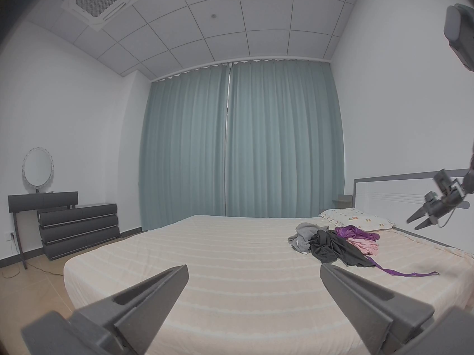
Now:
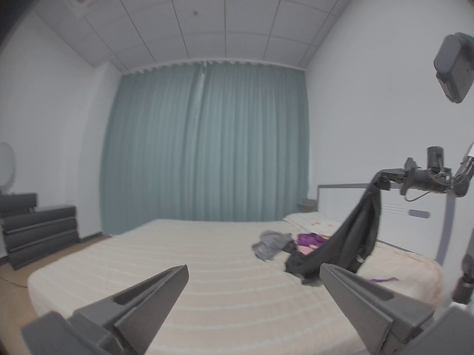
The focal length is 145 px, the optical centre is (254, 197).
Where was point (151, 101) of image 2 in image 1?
[183, 106]
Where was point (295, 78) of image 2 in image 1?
[322, 71]
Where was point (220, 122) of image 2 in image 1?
[251, 120]
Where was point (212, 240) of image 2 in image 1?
[248, 233]
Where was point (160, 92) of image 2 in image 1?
[191, 96]
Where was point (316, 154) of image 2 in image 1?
[351, 147]
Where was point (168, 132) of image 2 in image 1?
[202, 134]
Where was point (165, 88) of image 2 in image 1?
[196, 93]
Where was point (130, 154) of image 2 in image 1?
[166, 156]
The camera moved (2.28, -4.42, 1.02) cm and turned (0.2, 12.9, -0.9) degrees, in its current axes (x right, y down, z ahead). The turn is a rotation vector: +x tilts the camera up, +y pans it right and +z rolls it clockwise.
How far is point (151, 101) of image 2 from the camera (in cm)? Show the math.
In image 1: (183, 106)
Lens distortion: too large to triangulate
Estimated depth ≈ 167.4 cm
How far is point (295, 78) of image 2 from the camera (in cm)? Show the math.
In image 1: (322, 71)
Lens distortion: too large to triangulate
Estimated depth ≈ 194.7 cm
